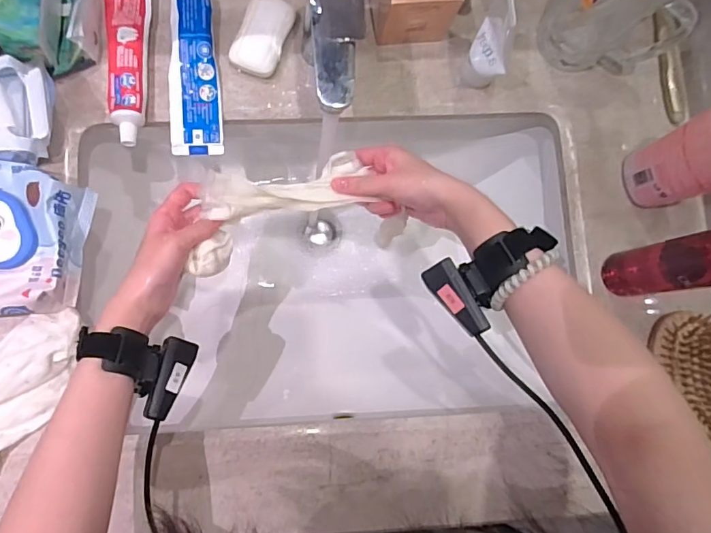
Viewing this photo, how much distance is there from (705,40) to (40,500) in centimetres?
73.4

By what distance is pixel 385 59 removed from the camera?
526mm

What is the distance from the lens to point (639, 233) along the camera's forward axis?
54.1 cm

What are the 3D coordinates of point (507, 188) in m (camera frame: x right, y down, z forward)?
(0.191, -0.099, 0.641)

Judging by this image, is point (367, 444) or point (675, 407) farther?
point (367, 444)

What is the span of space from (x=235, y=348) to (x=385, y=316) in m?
0.201

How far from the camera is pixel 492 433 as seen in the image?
491mm

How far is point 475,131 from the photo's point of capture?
0.644m

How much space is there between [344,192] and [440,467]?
0.281m

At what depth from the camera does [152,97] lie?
482mm

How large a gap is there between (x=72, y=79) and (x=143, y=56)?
76 mm

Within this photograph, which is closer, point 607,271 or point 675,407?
point 675,407

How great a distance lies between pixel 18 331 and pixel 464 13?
1.851ft

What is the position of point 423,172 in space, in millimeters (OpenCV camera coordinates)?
(59, -84, 442)

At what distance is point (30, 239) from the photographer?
0.400 meters

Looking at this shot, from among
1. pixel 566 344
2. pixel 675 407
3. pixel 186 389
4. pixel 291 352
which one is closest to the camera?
pixel 675 407

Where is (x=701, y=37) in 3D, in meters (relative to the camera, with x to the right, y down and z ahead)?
(0.363, -0.242, 0.556)

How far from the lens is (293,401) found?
21.73 inches

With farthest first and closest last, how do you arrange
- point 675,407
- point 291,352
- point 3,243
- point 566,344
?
point 291,352 → point 3,243 → point 566,344 → point 675,407

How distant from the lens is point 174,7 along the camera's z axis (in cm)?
47.9

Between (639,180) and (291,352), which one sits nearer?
(639,180)

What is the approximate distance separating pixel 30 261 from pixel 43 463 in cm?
18.6

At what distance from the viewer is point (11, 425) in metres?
0.410
